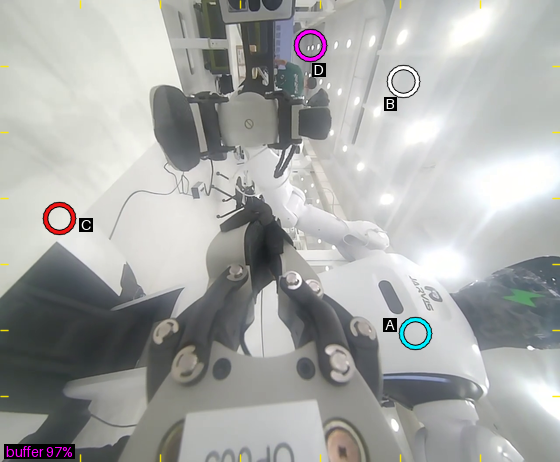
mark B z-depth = 3.93 m
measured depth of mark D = 5.22 m
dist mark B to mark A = 5.37 m
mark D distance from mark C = 7.14 m
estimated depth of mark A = 0.34 m
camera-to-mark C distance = 0.22 m
